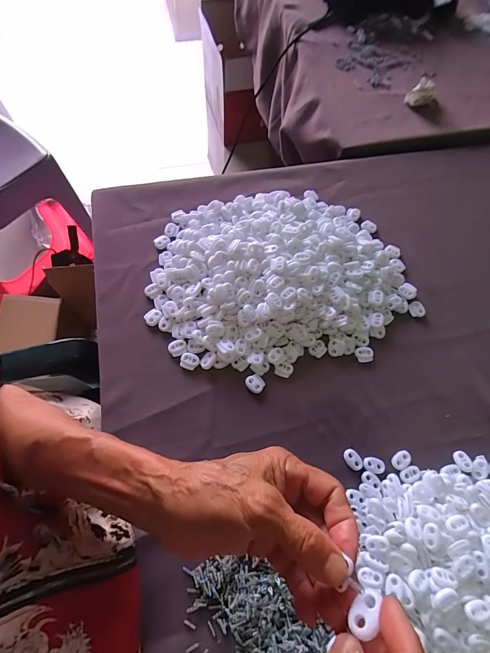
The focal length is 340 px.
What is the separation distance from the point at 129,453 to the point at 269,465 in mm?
93

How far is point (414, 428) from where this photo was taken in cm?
38.5

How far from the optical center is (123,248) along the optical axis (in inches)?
18.29

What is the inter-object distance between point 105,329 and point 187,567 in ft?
0.899

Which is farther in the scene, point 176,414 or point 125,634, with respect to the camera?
point 176,414

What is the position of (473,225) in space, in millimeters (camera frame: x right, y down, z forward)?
(346, -152, 512)

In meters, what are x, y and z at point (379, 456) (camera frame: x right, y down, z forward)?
(0.147, 0.142, 0.369)

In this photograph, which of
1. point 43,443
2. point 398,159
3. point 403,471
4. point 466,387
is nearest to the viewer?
point 43,443

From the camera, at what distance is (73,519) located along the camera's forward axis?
0.279 meters

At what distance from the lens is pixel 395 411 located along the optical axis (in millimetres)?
392

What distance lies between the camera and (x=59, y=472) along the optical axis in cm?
23.7

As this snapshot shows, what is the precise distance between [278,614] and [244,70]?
1.225 meters

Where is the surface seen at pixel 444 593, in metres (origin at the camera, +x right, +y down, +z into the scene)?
(0.173, 0.232, 0.293)

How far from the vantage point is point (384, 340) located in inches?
16.66

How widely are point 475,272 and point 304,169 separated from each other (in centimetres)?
29.5

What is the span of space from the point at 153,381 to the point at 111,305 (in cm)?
11.6

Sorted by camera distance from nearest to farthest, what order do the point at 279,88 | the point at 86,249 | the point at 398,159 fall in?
the point at 398,159 < the point at 279,88 < the point at 86,249

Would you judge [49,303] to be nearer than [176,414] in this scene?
No

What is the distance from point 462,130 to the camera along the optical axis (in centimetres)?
55.2

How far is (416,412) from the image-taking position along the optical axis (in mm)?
393

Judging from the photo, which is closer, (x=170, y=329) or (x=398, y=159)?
(x=170, y=329)

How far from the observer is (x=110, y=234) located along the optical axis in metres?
0.473

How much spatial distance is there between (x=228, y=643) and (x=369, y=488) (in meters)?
0.191
